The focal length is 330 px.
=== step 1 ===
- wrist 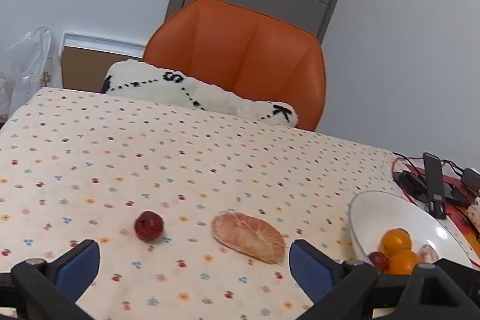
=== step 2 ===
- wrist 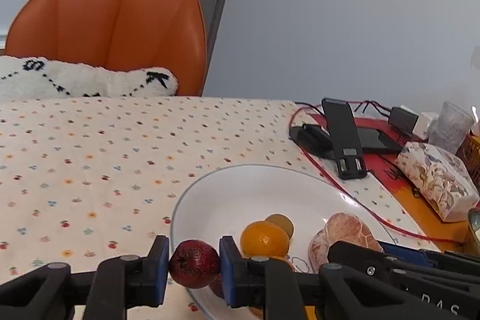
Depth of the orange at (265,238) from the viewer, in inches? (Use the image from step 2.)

9.5 inches.

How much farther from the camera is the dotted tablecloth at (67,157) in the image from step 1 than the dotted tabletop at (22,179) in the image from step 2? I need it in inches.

2.0 inches.

